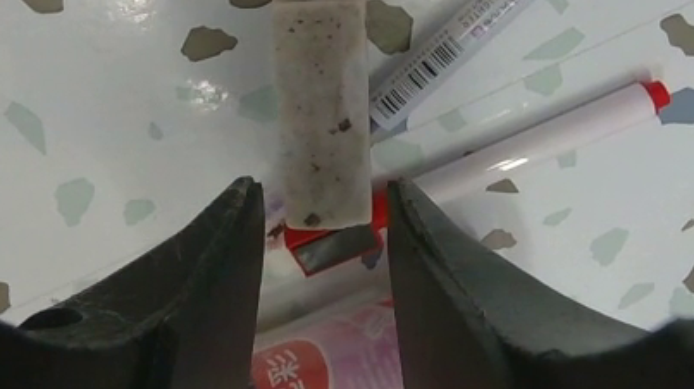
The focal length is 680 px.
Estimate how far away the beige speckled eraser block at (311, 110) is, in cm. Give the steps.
True size ≈ 1.9 cm
Opposite edges: (280, 112), (367, 108)
Size in pixels = sqrt((367 - 280)^2 + (112 - 108)^2) = 87 px
Depth = focal length * true size / size in pixels = 680 * 1.9 / 87 = 14.9 cm
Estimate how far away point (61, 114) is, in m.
0.160
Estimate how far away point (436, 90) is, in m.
0.170
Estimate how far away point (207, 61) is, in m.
0.158
